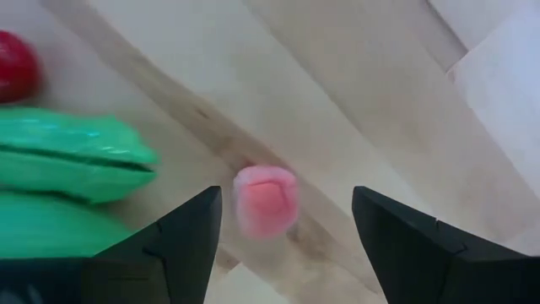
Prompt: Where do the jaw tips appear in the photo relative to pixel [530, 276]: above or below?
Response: In the photo, the jaw tips are above pixel [530, 276].

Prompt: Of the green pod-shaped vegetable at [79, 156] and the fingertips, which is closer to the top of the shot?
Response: The green pod-shaped vegetable at [79, 156] is closer to the top edge than the fingertips.

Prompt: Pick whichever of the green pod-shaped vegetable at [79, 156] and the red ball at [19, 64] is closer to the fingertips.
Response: The closer one is the green pod-shaped vegetable.

